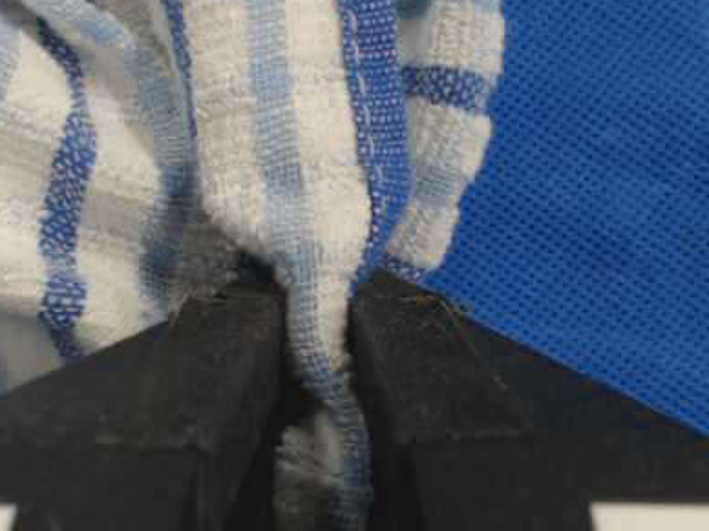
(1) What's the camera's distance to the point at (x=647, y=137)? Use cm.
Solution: I'd say 15.9 cm.
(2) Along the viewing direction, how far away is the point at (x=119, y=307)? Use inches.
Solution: Somewhere near 5.6 in.
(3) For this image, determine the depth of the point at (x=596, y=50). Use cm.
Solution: Its depth is about 16.0 cm.
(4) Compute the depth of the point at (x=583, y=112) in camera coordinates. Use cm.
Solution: Roughly 15.9 cm from the viewpoint.
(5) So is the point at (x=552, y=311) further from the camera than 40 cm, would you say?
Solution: No
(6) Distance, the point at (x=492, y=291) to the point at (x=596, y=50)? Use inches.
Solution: Just about 1.4 in.
